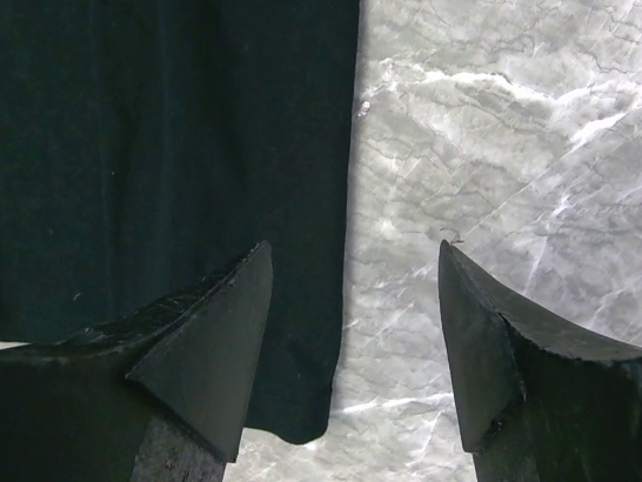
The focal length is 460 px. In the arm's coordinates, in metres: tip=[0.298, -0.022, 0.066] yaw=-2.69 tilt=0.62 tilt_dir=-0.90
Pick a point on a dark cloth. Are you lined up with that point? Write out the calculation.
Dark cloth: at (169, 55)
Going straight down, the gripper lands at: (379, 205)
Gap right in the picture ≈ -0.091 m
Gap up in the picture ≈ 0.064 m
Picture right, in the arm's axes = (cos(yaw), sin(yaw)) = (cos(-2.69), sin(-2.69)) = (-0.900, -0.436)
Picture up, in the arm's axes = (-sin(yaw), cos(yaw)) = (0.436, -0.900)
Move = gap right × picture right + gap up × picture up = -0.091 × (-0.900, -0.436) + 0.064 × (0.436, -0.900) = (0.110, -0.018) m
New position = tip + move = (0.298, -0.022) + (0.110, -0.018) = (0.408, -0.040) m
Distance to move = √(0.110² + (-0.018)²) = 0.111 m
Lined up (within 0.02 m)? 0.111 ≥ 0.02, so no
